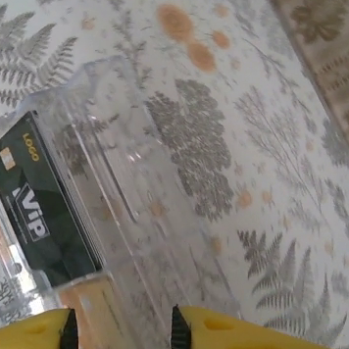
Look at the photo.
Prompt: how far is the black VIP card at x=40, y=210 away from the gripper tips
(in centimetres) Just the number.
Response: 12.0

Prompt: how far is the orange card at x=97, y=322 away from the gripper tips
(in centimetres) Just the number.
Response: 11.5

